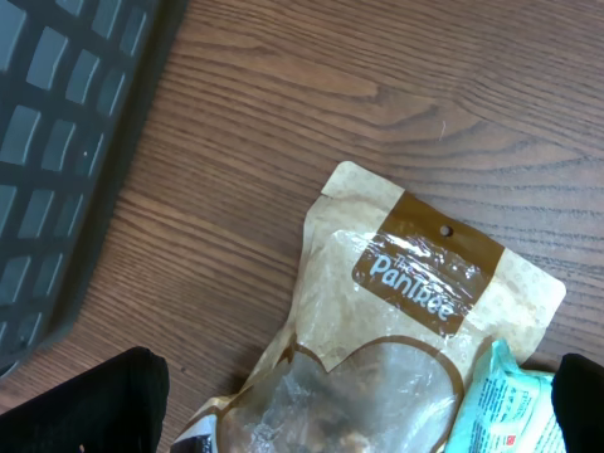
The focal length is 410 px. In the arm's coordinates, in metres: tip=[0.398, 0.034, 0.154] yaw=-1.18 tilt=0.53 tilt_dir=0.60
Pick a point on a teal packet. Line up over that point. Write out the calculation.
Teal packet: at (507, 423)
Where the gripper would land: (382, 301)
Gap right in the image: about 0.067 m
Gap up in the image: about -0.061 m
Image right, in the arm's axes = (cos(yaw), sin(yaw)) = (cos(-1.18), sin(-1.18)) = (0.381, -0.925)
Image up, in the arm's axes = (-sin(yaw), cos(yaw)) = (0.925, 0.381)
Move = gap right * image right + gap up * image up = 0.067 * (0.381, -0.925) + (-0.061) * (0.925, 0.381) = (-0.031, -0.085) m
New position = tip + move = (0.398, 0.034) + (-0.031, -0.085) = (0.367, -0.051) m
Length of the move = sqrt((-0.031)^2 + (-0.085)^2) = 0.090 m
Lined up before the move (within 0.02 m)? 0.090 >= 0.02, so no
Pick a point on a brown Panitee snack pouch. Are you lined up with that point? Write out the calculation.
Brown Panitee snack pouch: at (414, 291)
Where the gripper would land: (382, 301)
Gap right in the image: about 0.018 m
Gap up in the image: about 0.005 m
Image right, in the arm's axes = (cos(yaw), sin(yaw)) = (cos(-1.18), sin(-1.18)) = (0.381, -0.925)
Image up, in the arm's axes = (-sin(yaw), cos(yaw)) = (0.925, 0.381)
Move = gap right * image right + gap up * image up = 0.018 * (0.381, -0.925) + 0.005 * (0.925, 0.381) = (0.011, -0.015) m
New position = tip + move = (0.398, 0.034) + (0.011, -0.015) = (0.409, 0.019) m
Length of the move = sqrt(0.011^2 + (-0.015)^2) = 0.019 m
Lined up (within 0.02 m)? 0.019 < 0.02, so yes
